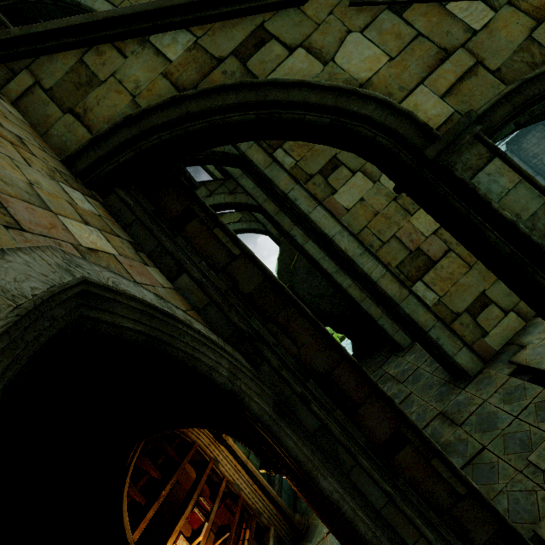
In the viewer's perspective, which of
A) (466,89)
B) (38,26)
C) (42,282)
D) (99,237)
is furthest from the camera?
(38,26)

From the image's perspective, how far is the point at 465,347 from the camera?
6953 mm

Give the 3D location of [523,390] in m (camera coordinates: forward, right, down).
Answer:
(5.51, 5.07, 2.39)

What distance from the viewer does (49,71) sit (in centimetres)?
387

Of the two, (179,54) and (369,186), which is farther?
(369,186)

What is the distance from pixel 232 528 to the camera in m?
5.90

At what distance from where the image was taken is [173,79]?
12.2 ft

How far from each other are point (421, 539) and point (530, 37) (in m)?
6.06

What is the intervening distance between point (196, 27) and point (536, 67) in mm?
4423

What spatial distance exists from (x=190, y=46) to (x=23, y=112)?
8.28 ft

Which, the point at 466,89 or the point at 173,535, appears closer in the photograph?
the point at 466,89

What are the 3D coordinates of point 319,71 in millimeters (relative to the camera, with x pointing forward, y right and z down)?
(3568, 619, -2637)

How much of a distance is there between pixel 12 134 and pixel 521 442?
8.64 m

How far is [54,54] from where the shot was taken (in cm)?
390

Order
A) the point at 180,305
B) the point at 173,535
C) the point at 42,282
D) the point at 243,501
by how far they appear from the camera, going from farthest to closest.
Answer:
the point at 243,501
the point at 173,535
the point at 180,305
the point at 42,282

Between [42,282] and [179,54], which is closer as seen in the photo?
[42,282]

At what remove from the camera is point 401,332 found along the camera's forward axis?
438 inches

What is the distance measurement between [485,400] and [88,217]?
8.09m

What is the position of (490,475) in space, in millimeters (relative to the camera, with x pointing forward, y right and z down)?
(4688, 3757, 3494)

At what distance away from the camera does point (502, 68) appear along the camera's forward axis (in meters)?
3.39

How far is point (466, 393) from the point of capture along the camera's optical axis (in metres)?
6.55

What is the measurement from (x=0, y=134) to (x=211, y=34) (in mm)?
2856

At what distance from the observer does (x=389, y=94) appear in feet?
11.4
